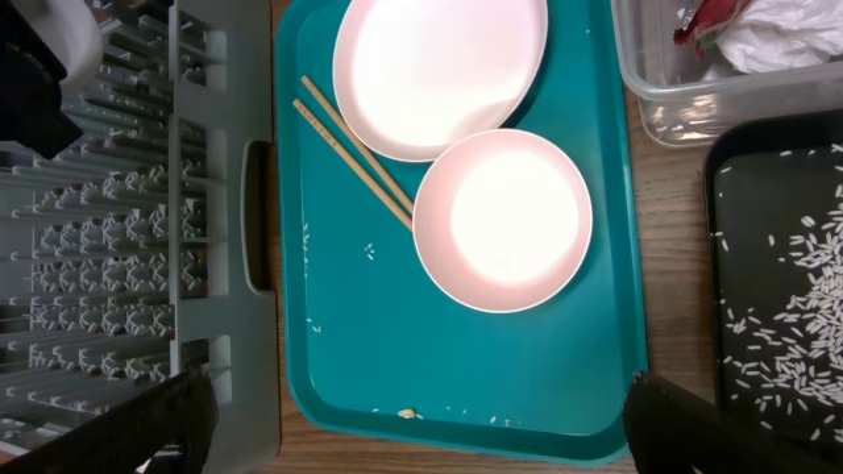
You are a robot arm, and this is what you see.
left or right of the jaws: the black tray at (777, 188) right
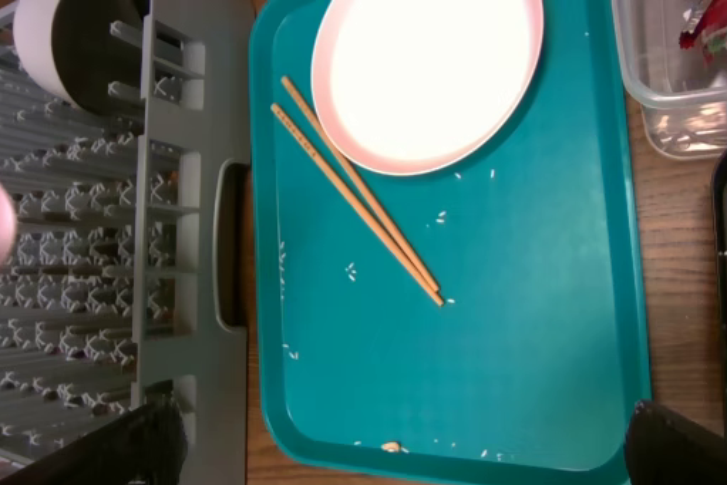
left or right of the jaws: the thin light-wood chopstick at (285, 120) left
